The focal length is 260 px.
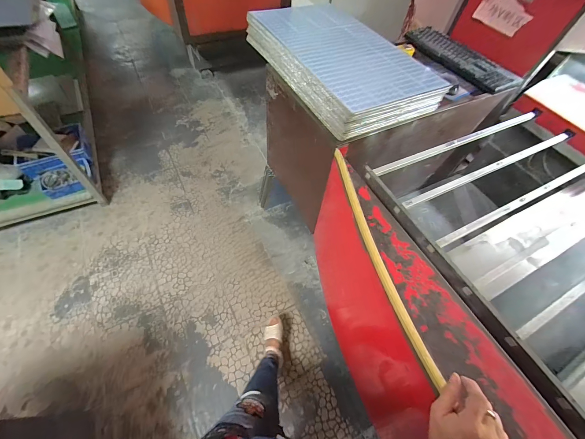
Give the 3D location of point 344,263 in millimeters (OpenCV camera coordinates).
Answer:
(169, 142, 857)

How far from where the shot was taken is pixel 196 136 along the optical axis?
6.897ft

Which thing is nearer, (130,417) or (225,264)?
(130,417)

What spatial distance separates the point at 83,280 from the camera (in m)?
1.398

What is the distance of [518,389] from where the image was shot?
0.407 meters

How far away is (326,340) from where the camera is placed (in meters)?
1.312

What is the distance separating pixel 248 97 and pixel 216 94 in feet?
0.992

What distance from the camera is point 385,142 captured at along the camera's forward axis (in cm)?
80.5

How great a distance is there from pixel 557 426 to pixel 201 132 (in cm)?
232.2

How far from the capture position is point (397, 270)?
1.651 ft

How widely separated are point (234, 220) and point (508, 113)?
141.9 centimetres

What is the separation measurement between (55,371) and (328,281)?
1.301 m

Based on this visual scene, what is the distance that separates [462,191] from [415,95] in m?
0.815

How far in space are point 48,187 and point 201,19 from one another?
1.714 metres

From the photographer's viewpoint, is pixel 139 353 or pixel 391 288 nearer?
pixel 391 288

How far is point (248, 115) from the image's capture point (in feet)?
7.902

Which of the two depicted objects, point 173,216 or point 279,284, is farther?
point 173,216

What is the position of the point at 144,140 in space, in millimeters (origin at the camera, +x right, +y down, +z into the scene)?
(-1159, -620, 2078)

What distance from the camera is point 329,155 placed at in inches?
28.93

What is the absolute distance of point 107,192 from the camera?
1.741m

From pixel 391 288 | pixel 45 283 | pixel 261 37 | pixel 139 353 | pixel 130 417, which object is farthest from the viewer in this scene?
pixel 45 283

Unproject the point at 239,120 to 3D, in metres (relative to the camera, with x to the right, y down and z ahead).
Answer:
(-0.451, -0.843, 2.270)

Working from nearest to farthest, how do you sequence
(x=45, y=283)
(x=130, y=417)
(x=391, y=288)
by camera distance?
(x=391, y=288) < (x=130, y=417) < (x=45, y=283)
